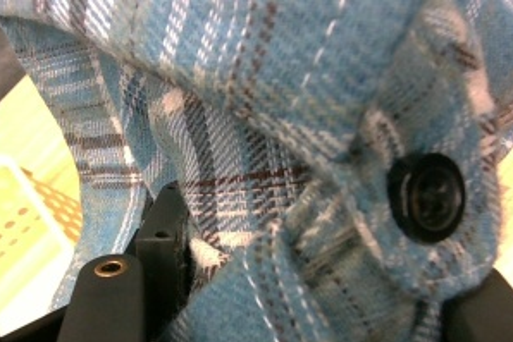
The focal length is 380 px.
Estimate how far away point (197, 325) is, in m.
0.07
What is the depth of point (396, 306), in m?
0.06
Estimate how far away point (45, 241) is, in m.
0.33
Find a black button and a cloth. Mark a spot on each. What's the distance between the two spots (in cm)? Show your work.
Black button: at (427, 193), depth ≈ 5.8 cm
Cloth: at (274, 335), depth ≈ 5.7 cm
Offset across the image ≈ 3.2 cm
Depth offset = 5.8 − 5.7 = 0.1 cm
Straight-line distance = √(offset across the image² + depth offset²) = √(3.2² + 0.1²) = 3.2 cm
